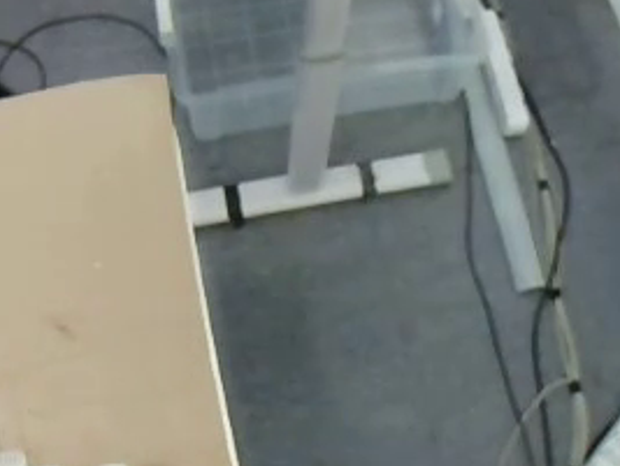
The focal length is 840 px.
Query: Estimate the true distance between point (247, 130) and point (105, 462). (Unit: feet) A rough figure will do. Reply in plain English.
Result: Measured point to point, point (247, 130) and point (105, 462) are 4 feet apart.
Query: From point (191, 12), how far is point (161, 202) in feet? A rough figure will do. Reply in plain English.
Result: The straight-line distance between point (191, 12) and point (161, 202) is 4 feet.
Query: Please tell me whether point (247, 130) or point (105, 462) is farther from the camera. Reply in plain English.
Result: Between point (247, 130) and point (105, 462), the more distant from the lens is point (247, 130).
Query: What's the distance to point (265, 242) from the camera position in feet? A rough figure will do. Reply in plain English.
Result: The picture puts point (265, 242) at a depth of 5 feet.
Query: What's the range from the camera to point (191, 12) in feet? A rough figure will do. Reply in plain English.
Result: As far as I can tell, point (191, 12) is 5 feet from the camera.
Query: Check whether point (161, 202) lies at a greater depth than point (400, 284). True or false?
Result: false
